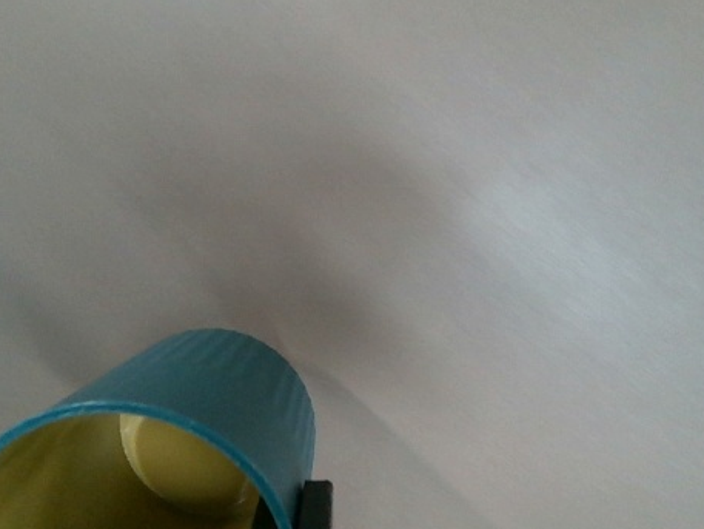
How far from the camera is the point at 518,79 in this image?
0.223m

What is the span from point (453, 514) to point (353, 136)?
0.530 ft

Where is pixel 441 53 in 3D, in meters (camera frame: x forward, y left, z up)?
(0.225, -0.033, 0.078)

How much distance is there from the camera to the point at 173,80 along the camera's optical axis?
237 millimetres

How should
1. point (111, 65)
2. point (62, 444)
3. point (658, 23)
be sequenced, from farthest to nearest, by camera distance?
point (111, 65), point (658, 23), point (62, 444)

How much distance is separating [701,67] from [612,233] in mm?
65

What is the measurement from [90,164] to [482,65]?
0.528ft

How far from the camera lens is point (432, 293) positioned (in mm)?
237

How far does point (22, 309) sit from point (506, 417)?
213mm

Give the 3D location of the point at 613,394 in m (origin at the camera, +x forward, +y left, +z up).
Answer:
(0.234, -0.103, -0.051)

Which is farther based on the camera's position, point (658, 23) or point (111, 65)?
point (111, 65)

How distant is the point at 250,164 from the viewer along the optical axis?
0.238 meters

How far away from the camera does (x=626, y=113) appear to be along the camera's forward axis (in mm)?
221

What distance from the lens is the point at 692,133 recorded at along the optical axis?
0.719 ft

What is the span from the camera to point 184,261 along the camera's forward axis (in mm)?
246

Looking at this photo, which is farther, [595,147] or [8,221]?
[8,221]

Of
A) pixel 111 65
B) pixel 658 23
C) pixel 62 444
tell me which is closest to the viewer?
pixel 62 444

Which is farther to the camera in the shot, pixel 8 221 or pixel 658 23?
pixel 8 221

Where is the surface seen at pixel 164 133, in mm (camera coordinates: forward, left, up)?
(240, 76, 52)

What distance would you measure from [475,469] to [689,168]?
142mm

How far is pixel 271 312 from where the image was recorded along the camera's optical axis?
0.245m

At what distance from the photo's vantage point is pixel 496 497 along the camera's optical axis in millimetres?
245
